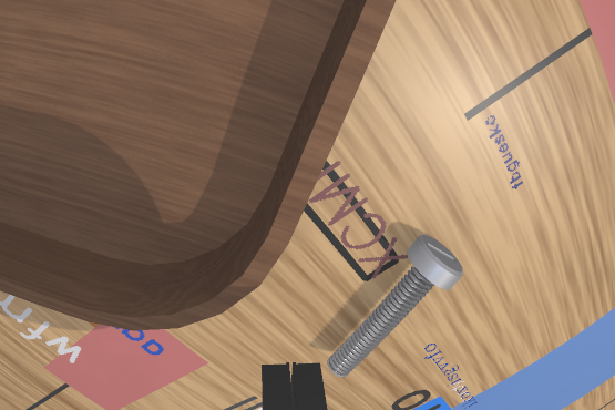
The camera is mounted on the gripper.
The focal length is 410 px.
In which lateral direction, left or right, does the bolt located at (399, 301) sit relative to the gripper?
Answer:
The answer is right.
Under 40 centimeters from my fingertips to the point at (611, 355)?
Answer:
yes
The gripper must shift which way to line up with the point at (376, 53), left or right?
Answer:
That's right.
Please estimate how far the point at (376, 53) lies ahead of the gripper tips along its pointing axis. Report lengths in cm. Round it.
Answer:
4 centimeters in the pointing direction.
